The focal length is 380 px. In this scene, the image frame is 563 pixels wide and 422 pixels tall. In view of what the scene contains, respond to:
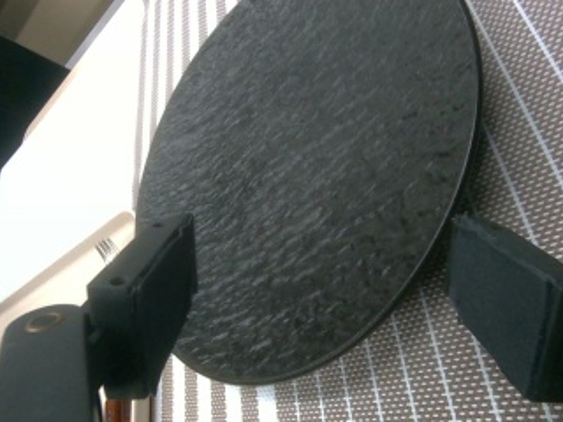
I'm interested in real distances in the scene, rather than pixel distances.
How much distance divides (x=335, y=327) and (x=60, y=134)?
0.52 meters

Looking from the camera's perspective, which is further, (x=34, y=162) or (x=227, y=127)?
(x=34, y=162)

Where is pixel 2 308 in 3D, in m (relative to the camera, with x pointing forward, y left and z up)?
(0.474, 0.345, -0.121)

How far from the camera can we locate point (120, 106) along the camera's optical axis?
389 millimetres

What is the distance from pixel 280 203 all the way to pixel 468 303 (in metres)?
0.11

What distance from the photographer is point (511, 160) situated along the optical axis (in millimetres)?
125

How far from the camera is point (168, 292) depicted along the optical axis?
3.18 inches

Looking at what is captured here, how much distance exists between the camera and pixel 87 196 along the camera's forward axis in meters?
0.39

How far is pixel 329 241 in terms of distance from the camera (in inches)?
6.02

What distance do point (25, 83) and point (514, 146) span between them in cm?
152.2

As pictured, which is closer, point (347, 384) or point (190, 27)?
point (347, 384)

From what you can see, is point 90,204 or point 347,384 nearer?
point 347,384

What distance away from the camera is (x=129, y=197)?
0.32 metres

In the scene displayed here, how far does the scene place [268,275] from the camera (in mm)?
173

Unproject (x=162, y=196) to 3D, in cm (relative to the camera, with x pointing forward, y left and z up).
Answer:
(24.0, 7.4, 0.9)

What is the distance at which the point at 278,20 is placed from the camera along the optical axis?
0.21m

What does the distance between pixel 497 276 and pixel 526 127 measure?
79mm
